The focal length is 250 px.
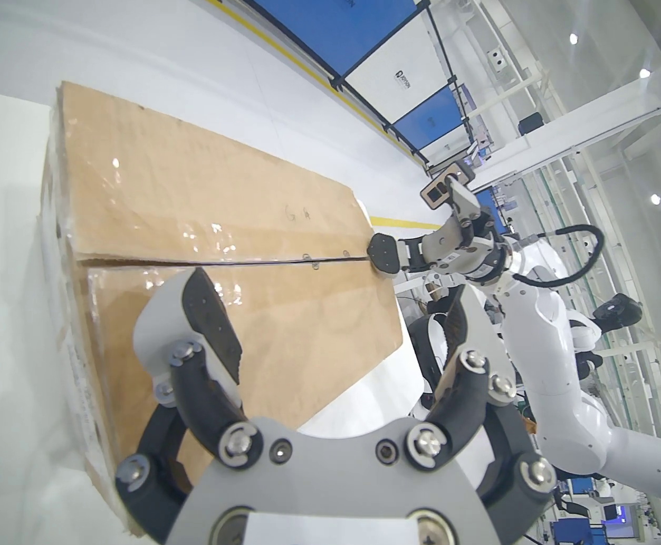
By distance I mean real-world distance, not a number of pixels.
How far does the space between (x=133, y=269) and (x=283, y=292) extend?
0.103m

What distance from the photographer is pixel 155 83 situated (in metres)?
1.049

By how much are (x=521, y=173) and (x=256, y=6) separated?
19.859ft

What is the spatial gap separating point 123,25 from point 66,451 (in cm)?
162.2

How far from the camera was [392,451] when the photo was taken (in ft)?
0.202

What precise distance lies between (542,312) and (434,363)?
159.6cm

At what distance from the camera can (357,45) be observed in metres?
2.286

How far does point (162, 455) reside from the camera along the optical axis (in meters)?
0.070

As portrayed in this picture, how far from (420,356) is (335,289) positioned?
179.9 cm

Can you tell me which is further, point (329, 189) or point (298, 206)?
point (329, 189)

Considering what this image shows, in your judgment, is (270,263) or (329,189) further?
(329,189)

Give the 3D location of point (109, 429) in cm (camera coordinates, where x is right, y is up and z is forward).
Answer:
(-9.6, -6.8, 10.3)

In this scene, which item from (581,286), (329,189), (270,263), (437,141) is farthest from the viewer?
(581,286)

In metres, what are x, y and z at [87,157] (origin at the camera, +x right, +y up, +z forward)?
(-0.129, 0.061, 0.127)

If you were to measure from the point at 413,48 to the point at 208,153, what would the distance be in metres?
3.275

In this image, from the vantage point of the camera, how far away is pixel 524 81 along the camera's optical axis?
5.054m

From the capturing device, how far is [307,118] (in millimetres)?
2027

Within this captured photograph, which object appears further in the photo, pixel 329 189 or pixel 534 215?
pixel 534 215

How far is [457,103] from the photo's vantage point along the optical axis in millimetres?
3483

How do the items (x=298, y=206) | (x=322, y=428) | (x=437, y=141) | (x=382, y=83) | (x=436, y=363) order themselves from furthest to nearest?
(x=437, y=141) > (x=382, y=83) > (x=436, y=363) > (x=322, y=428) > (x=298, y=206)

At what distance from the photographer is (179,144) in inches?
6.78

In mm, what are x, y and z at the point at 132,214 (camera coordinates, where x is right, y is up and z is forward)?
(-103, 30, 129)

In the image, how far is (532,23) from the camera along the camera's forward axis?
4.362 m
